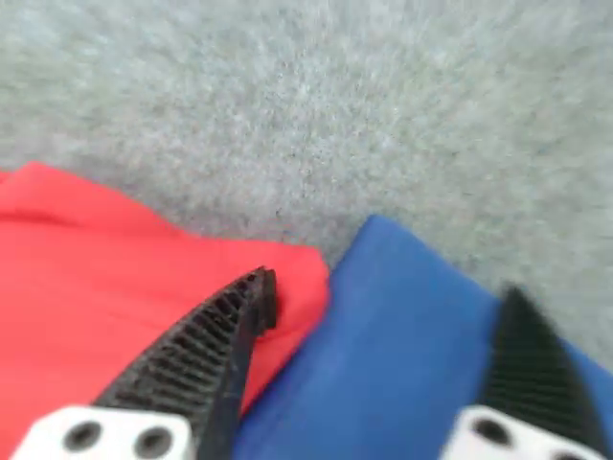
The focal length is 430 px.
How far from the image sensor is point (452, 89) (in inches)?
7.12

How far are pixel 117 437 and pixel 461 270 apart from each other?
0.519 ft

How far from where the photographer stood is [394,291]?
169 mm

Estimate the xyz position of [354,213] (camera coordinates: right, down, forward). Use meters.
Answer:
(0.022, -0.005, 0.182)

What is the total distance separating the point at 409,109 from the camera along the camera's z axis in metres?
0.179

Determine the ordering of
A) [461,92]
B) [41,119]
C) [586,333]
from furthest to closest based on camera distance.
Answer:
[586,333]
[461,92]
[41,119]

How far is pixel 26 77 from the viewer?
158 mm

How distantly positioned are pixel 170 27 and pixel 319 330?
0.125 m

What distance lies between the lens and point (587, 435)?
0.075 metres

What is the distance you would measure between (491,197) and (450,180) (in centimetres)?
2.1

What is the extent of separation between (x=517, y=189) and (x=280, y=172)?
4.12 inches

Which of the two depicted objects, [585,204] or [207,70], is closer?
[207,70]

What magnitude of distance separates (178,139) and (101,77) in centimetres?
3.5

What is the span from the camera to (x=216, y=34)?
0.165 m

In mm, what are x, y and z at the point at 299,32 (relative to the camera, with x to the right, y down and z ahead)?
(-1, -75, 169)

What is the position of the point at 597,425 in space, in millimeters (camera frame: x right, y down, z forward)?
(52, 35, 76)

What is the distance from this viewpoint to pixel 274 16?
0.167m

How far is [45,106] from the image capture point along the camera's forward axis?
16.0 cm

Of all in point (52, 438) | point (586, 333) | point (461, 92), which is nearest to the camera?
point (52, 438)

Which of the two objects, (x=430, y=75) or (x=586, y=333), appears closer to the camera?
(x=430, y=75)

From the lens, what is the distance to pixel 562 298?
0.662ft

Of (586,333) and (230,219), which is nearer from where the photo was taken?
(230,219)
